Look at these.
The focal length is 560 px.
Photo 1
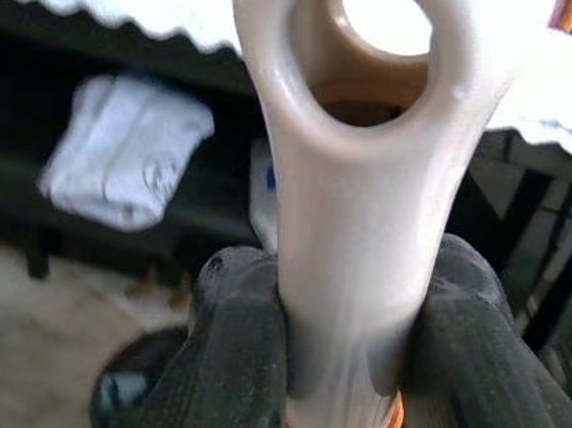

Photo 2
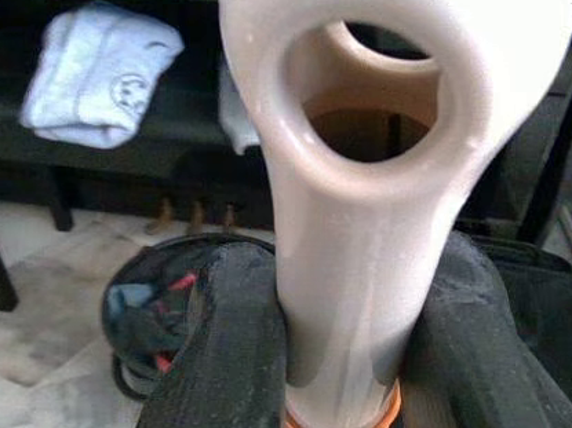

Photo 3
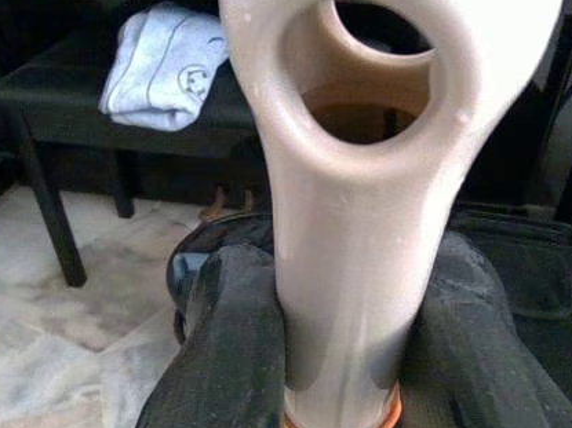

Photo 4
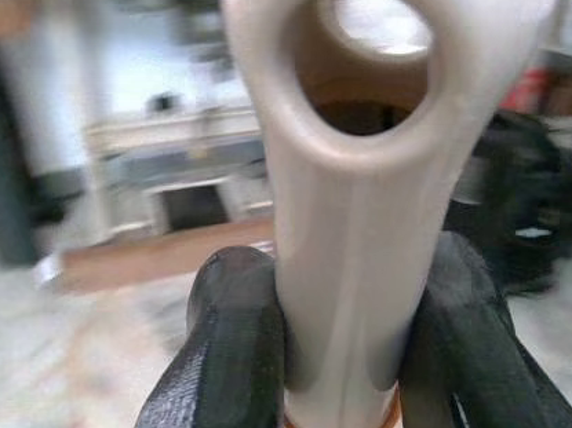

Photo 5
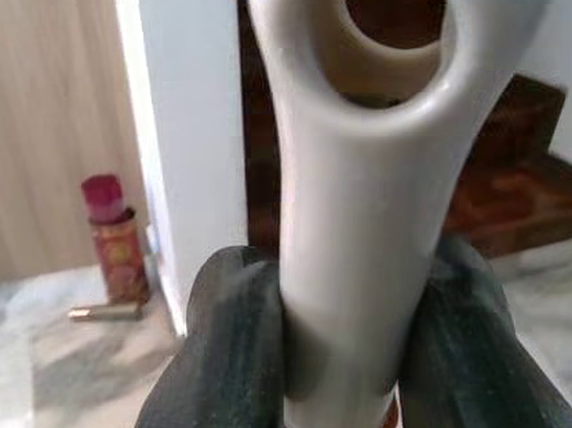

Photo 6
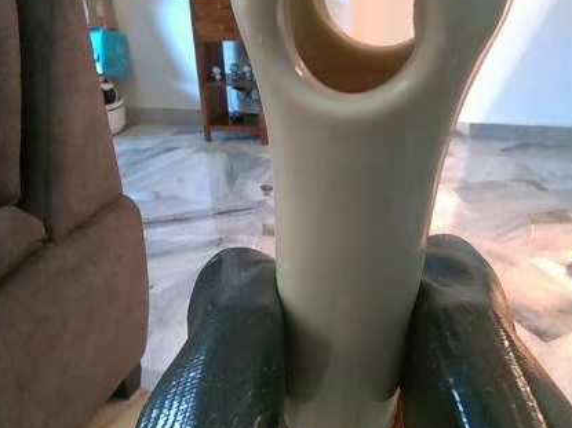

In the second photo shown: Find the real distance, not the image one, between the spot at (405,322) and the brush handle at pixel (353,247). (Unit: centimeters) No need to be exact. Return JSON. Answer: {"value_cm": 2}
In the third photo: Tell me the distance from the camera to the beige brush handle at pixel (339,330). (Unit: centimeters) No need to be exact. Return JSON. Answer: {"value_cm": 8}
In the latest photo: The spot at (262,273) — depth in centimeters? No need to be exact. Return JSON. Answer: {"value_cm": 9}
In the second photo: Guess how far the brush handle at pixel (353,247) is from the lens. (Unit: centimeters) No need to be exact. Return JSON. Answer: {"value_cm": 7}
